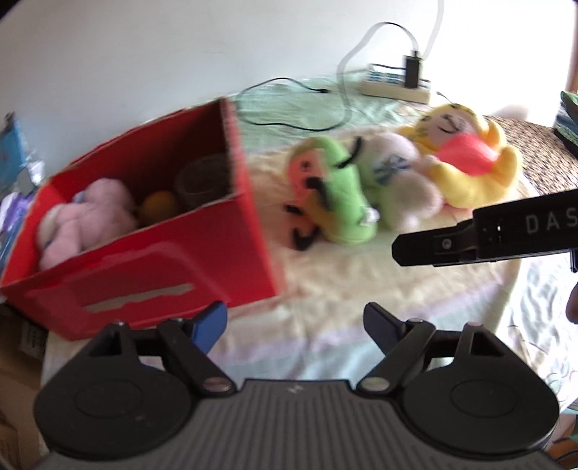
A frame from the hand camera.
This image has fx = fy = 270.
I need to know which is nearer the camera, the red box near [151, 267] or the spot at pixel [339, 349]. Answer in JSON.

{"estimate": "red box near [151, 267]"}

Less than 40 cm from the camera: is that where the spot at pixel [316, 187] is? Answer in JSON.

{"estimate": true}

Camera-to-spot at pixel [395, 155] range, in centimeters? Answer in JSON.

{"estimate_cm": 27.0}

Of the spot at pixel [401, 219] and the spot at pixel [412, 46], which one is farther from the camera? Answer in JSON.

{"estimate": "spot at pixel [412, 46]"}

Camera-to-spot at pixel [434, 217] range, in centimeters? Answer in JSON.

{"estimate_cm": 28.4}

